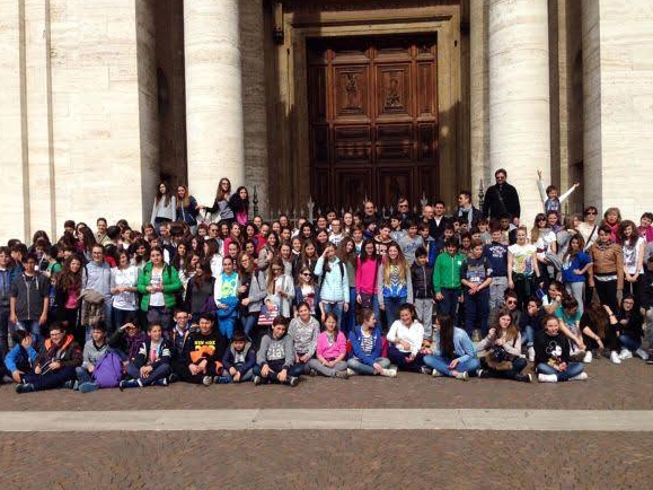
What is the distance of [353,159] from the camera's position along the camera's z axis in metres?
19.6

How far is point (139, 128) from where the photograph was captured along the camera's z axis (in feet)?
48.9

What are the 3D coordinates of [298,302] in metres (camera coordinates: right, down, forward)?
(-0.41, 0.83, 10.32)

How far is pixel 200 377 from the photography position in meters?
9.01

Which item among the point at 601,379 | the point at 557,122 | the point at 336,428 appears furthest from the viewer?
the point at 557,122

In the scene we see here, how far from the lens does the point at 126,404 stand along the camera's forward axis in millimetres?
8125

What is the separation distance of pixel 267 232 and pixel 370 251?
2010 millimetres

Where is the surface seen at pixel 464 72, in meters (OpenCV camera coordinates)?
(3.65, -4.56, 18.74)

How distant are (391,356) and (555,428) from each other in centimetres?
309

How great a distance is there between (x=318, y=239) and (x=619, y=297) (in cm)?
483

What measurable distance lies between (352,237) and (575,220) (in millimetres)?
3936

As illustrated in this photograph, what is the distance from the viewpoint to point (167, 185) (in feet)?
57.5

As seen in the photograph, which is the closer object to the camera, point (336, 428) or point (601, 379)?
point (336, 428)

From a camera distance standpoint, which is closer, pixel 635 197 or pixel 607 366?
pixel 607 366

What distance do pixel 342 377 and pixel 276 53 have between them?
12.2 metres

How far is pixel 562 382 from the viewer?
8.70 meters

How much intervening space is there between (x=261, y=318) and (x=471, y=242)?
3.28m

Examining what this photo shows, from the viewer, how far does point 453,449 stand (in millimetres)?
6196

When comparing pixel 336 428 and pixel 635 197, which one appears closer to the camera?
pixel 336 428

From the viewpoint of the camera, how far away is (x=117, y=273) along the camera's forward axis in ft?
33.6

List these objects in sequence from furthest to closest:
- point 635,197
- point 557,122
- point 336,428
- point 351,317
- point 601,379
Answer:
point 557,122 > point 635,197 > point 351,317 > point 601,379 > point 336,428

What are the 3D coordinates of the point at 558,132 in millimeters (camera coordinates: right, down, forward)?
(5565, -2688, 16877)

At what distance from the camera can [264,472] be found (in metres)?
5.74
